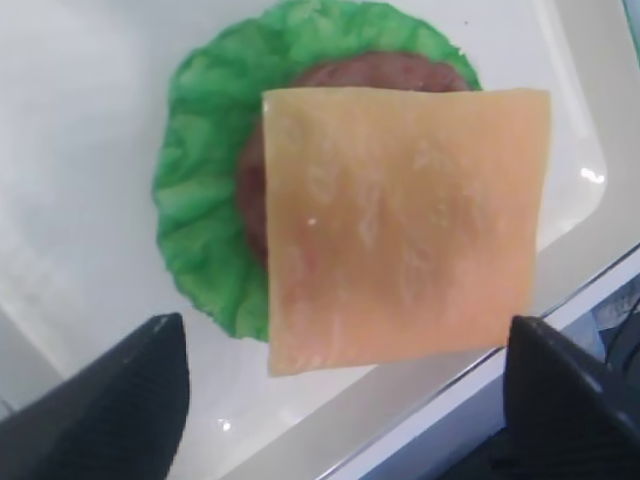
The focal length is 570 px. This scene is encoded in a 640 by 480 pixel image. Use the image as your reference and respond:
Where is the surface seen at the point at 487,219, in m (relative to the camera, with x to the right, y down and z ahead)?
(0.047, -0.006, 0.160)

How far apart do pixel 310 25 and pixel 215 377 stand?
132mm

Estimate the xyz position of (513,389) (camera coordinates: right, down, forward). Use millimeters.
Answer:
(38, 29, 115)

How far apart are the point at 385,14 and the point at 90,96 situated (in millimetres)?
95

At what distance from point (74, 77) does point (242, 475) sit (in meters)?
0.159

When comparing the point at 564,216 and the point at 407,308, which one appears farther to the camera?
the point at 564,216

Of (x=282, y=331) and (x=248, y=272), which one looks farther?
(x=248, y=272)

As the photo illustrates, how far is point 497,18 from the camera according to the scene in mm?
210

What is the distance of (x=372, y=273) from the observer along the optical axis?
0.158 m

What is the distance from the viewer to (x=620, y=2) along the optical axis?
20.0 centimetres

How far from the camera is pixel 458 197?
0.512ft

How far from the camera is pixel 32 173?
0.592 ft

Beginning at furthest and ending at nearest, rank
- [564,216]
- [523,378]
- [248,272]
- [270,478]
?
1. [564,216]
2. [270,478]
3. [248,272]
4. [523,378]

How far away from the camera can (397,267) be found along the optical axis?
15.8 cm

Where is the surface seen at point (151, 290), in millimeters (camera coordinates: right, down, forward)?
(-58, 17, 204)

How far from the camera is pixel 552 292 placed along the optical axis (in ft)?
0.791

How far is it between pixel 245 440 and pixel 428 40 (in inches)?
6.55

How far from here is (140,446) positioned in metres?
0.099

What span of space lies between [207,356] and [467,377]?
0.103 meters

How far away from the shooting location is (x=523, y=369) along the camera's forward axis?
0.108 meters

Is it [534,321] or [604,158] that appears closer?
[534,321]

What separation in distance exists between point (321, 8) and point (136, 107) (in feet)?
0.216

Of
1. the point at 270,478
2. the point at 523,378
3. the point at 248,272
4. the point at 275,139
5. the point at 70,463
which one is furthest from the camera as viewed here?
the point at 270,478
